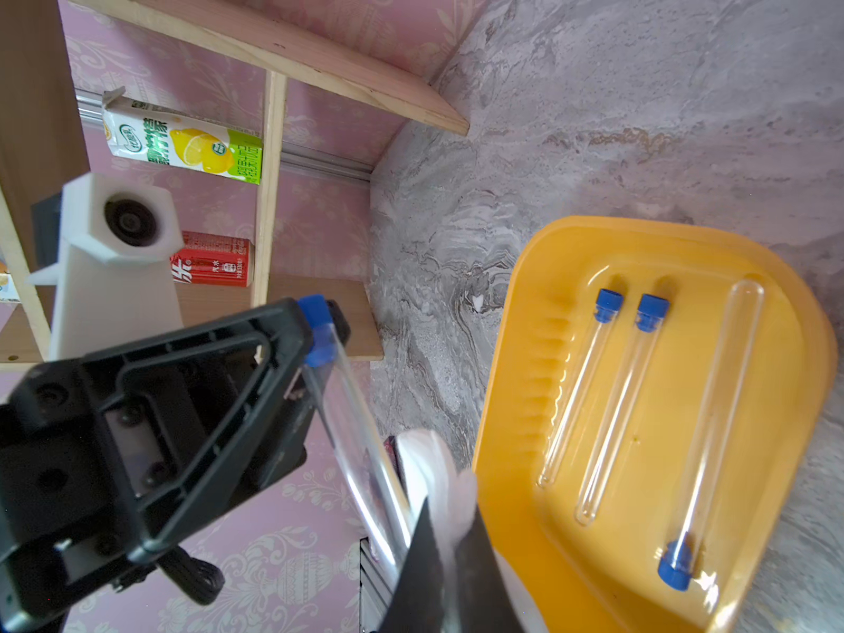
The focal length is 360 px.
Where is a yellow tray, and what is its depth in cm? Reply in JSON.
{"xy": [501, 384], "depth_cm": 26.8}
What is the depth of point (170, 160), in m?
0.374
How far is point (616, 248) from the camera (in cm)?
23.0
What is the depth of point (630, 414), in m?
0.233
